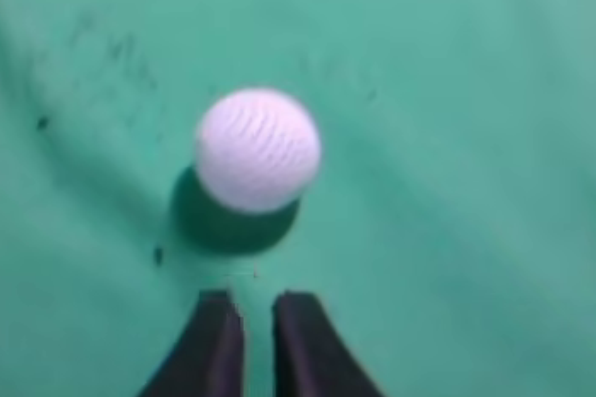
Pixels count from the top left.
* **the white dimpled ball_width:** 0.038 m.
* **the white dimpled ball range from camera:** 0.245 m.
